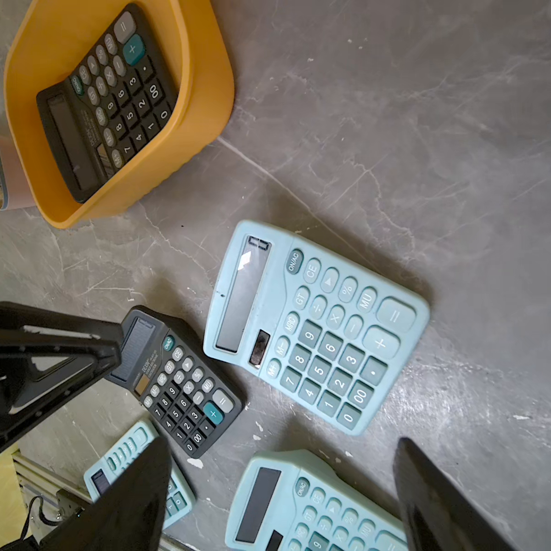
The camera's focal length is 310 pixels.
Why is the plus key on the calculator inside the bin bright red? It isn't red; that plus key is teal.
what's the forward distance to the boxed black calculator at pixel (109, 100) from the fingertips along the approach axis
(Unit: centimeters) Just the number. 28.0
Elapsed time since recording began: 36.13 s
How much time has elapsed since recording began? 36.13 seconds have elapsed since recording began.
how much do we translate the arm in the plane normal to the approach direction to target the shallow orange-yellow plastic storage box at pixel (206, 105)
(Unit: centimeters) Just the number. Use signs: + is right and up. [-5.2, 9.1]
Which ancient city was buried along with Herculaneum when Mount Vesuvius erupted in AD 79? Pompeii
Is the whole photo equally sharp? No, the calculators are fairly clear, but the dark gripper parts at the bottom edge look blurry.
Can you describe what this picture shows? Several light blue and black calculators are spread over a grey marbled surface, with one of the black ones sitting in a yellow-orange bin and dark gripper parts showing at the edges.
